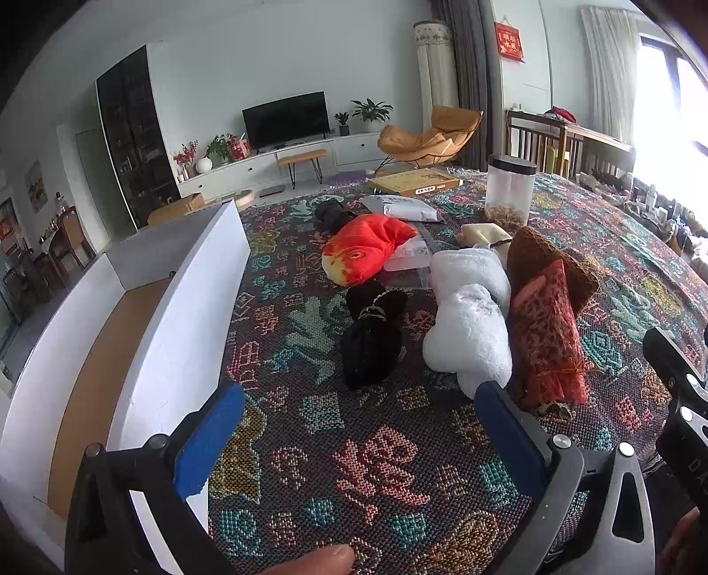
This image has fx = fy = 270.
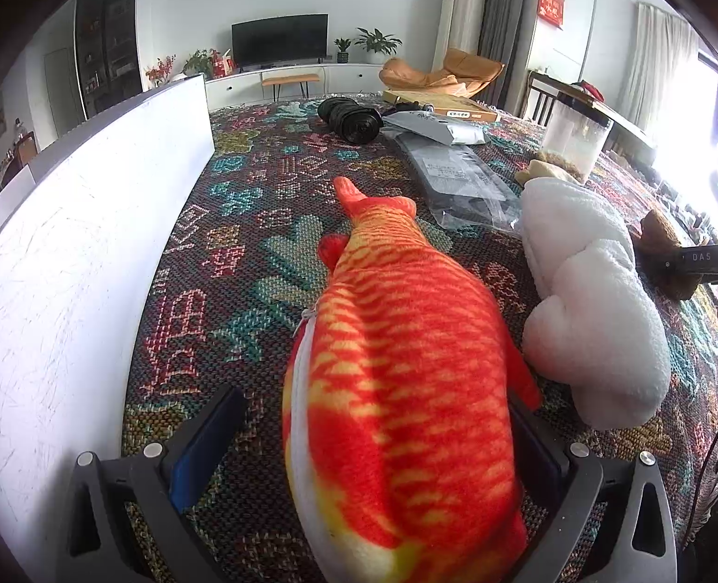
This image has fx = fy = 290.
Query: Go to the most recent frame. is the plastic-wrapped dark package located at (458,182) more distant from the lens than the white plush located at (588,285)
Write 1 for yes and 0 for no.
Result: 1
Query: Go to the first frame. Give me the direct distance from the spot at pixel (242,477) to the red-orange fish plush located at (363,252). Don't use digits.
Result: two hundred thirty millimetres
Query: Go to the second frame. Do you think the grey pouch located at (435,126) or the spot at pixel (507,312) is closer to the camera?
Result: the spot at pixel (507,312)
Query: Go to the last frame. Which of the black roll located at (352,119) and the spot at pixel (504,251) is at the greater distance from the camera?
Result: the black roll located at (352,119)
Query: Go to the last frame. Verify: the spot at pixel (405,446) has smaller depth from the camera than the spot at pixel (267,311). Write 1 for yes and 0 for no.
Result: 1
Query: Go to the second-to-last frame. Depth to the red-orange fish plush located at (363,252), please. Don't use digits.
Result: two hundred sixty-five millimetres
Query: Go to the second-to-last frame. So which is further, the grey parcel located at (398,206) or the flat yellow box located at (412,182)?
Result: the flat yellow box
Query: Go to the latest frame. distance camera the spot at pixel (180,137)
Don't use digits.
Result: one hundred eighty millimetres
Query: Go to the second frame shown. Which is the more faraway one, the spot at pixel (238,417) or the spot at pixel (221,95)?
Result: the spot at pixel (221,95)
